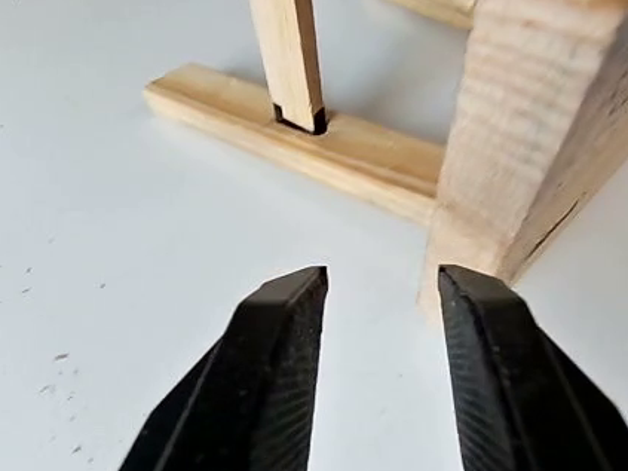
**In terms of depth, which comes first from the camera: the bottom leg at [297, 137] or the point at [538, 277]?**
The point at [538, 277]

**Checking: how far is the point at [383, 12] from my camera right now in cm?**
32.2 cm

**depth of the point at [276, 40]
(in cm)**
20.7 cm

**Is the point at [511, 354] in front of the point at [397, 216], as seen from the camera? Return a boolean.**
True

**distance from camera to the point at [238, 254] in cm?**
21.0 cm

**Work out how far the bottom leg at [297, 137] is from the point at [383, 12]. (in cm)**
15.3 cm

